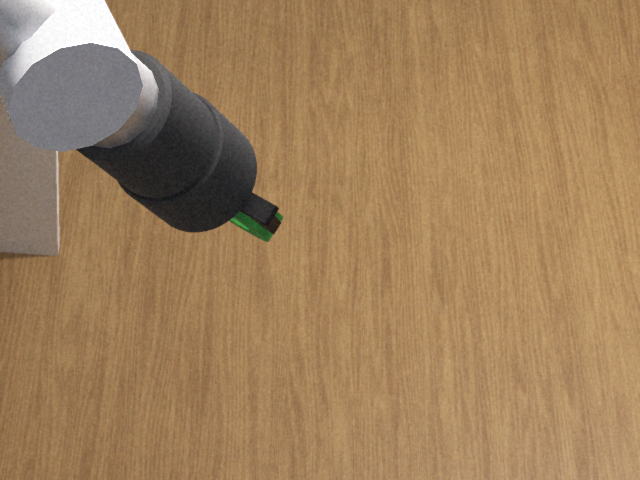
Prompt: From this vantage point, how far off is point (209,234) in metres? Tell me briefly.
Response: Looks like 2.36 m.

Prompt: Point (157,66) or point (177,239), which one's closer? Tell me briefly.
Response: Point (157,66).

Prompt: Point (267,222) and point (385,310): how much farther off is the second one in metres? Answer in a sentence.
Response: Point (385,310) is farther by 1.27 m.

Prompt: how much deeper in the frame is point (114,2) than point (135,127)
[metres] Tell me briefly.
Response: Roughly 1.80 m.

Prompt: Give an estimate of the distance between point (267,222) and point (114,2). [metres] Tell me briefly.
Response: Around 1.77 m.

